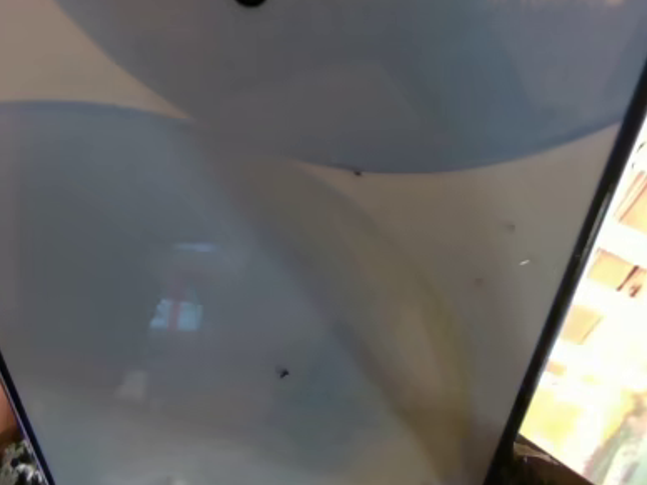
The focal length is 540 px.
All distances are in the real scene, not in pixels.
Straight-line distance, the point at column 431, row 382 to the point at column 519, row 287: 1.8 cm.
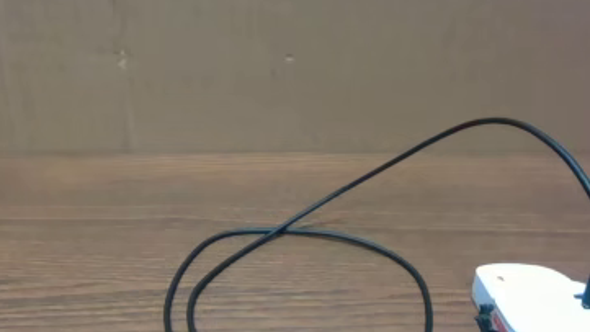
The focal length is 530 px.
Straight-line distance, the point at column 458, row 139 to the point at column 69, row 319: 46.2 cm.
